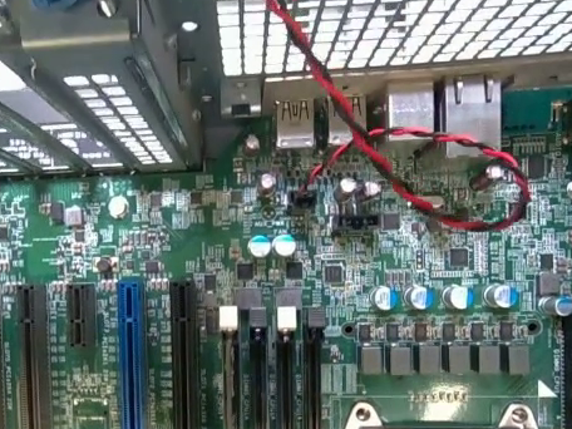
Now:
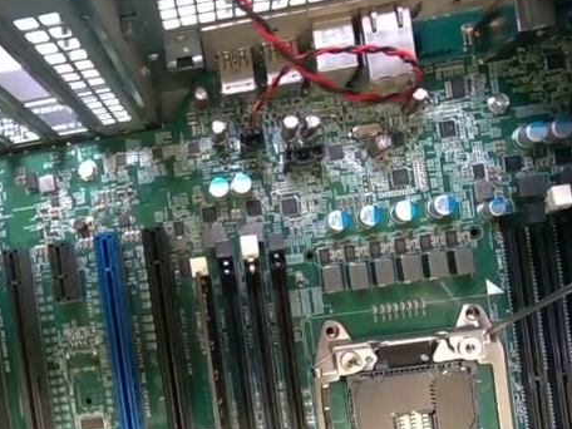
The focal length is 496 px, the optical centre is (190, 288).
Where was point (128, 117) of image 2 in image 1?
[170, 159]
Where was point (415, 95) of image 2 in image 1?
[489, 173]
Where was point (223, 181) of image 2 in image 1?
[265, 239]
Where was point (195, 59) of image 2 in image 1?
[252, 108]
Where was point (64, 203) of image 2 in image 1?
[89, 239]
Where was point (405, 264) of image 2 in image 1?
[453, 353]
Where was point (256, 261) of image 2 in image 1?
[291, 333]
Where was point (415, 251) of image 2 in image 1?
[465, 340]
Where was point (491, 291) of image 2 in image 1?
[542, 393]
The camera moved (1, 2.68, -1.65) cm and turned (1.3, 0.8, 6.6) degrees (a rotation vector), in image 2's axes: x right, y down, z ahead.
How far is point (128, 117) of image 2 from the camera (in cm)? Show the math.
Same point in image 1: (170, 159)
Lens distortion: small
Without the rotation = (170, 159) rotated by (-1.3, -0.8, -6.6) degrees = (149, 174)
Parallax in y = 174 - 117 = 57 px
Pixels from centre = 174 - 288 = -114 px
Depth = (focal length * move down - pixels from centre * move ahead) / parallax = (496 * 2.68 - (-114) * (-1.65)) / 57 = (1329.28 - 188.1) / 57 = 1141.18 / 57 = 20.0 cm
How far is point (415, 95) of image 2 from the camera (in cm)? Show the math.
Same point in image 1: (489, 173)
Lens distortion: small
Without the rotation = (489, 173) rotated by (-1.3, -0.8, -6.6) degrees = (464, 153)
Parallax in y = 153 - 95 = 58 px
Pixels from centre = 153 - 288 = -135 px
Depth = (focal length * move down - pixels from centre * move ahead) / parallax = (496 * 2.68 - (-135) * (-1.65)) / 58 = (1329.28 - 222.75) / 58 = 1106.53 / 58 = 19.1 cm
